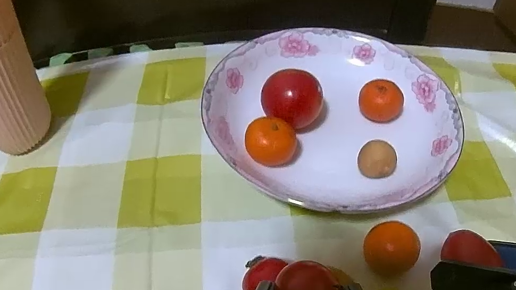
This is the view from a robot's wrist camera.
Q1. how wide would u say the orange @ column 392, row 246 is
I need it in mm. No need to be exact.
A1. about 32 mm

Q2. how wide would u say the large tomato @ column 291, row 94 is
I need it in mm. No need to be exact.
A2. about 43 mm

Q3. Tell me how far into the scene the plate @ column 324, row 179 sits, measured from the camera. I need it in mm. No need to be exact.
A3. about 263 mm

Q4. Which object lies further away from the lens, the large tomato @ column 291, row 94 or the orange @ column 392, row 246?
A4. the large tomato

